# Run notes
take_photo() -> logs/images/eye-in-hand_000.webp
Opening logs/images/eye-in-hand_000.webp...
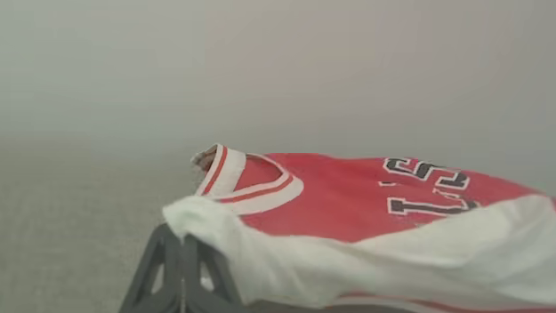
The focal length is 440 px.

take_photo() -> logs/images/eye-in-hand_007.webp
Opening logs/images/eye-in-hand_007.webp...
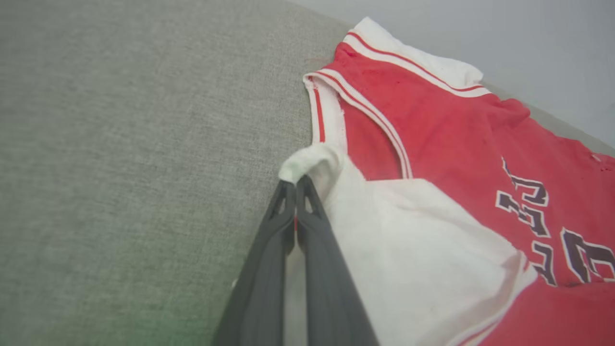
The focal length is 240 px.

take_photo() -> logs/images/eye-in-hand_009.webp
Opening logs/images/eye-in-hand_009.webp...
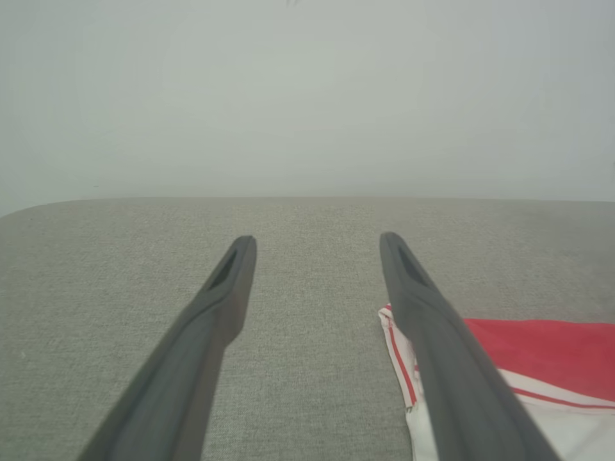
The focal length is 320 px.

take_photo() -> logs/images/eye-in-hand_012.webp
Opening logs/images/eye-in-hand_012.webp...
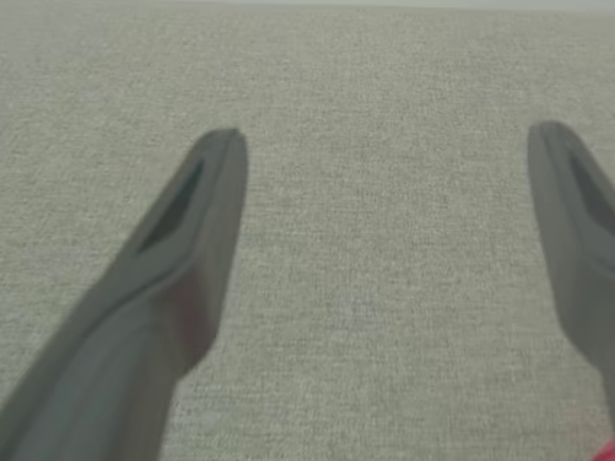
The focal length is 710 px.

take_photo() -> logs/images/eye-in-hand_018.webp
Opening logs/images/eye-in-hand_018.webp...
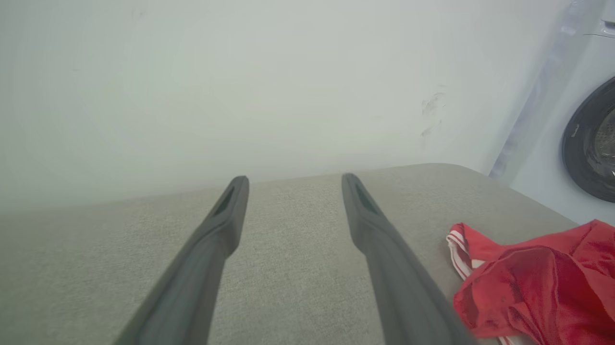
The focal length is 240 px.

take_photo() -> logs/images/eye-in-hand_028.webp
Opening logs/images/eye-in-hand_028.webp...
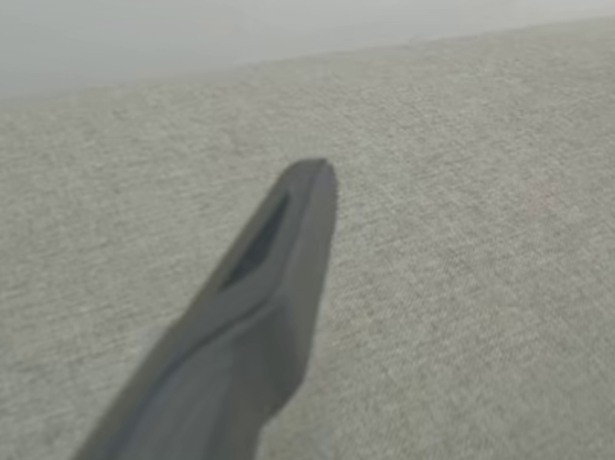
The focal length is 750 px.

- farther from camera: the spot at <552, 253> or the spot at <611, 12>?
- The spot at <611, 12>
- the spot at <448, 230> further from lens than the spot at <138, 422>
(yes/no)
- Yes
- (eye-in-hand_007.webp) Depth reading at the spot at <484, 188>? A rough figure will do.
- Around 16 cm
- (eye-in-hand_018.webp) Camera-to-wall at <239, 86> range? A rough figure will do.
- Around 48 cm
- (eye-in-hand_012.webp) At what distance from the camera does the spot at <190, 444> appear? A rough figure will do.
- Around 23 cm
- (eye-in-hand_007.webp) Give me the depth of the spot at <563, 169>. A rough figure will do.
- Around 22 cm
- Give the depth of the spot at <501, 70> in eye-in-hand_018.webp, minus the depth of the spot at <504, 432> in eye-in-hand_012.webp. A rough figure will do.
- 53 cm
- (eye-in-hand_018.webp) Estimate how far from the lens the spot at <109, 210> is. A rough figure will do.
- Around 31 cm
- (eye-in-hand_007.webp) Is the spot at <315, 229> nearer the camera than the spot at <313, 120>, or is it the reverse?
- The spot at <315, 229>
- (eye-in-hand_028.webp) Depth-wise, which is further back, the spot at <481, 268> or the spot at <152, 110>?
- The spot at <152, 110>
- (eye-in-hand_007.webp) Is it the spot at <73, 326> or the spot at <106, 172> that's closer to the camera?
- The spot at <73, 326>
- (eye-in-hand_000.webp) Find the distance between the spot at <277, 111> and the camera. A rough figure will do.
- Around 48 cm
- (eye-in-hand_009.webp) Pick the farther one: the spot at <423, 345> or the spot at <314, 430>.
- The spot at <314, 430>
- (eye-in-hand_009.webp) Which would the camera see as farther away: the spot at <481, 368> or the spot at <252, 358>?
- The spot at <252, 358>
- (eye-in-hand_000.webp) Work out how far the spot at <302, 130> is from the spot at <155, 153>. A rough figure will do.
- Around 17 cm
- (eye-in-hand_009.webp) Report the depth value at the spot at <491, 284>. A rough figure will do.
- Around 29 cm
